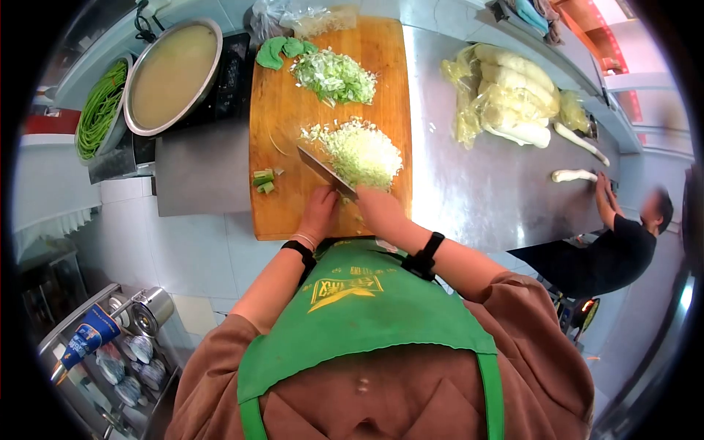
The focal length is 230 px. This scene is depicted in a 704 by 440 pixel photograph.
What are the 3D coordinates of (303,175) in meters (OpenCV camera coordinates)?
(-0.136, -0.115, 0.555)

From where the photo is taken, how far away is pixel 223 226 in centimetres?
126.4

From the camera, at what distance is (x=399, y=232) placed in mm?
386

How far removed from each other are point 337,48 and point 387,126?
27.6 cm

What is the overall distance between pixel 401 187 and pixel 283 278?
37.8cm

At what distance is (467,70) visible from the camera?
0.539 metres

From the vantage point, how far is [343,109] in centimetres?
53.4

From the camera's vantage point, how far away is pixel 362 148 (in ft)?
1.744

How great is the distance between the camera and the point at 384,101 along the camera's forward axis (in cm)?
54.2

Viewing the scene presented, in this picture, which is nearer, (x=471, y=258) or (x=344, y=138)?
(x=471, y=258)

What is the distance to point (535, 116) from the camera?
49.8 centimetres

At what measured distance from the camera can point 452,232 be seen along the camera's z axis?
67.7 centimetres

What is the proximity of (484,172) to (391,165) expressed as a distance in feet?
1.144

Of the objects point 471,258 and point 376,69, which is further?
point 376,69

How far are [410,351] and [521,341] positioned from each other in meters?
0.147

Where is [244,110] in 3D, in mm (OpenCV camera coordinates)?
(-299, -294, 494)

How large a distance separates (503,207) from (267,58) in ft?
2.937

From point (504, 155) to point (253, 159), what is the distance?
822mm

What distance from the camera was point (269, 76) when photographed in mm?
483

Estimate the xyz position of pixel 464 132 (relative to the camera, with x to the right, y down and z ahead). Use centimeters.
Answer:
(33.0, -26.8, 59.7)
